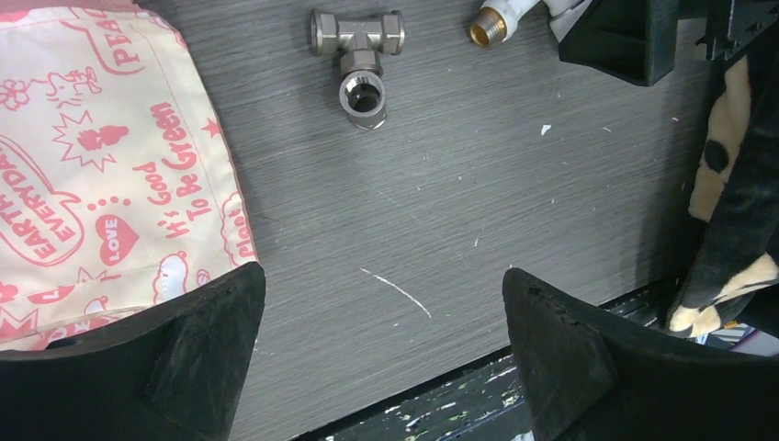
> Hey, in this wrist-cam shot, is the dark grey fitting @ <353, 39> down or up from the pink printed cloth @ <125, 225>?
up
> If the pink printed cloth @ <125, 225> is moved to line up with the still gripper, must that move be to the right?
yes
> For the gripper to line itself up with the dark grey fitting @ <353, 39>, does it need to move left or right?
left
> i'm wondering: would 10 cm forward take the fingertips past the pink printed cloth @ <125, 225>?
yes
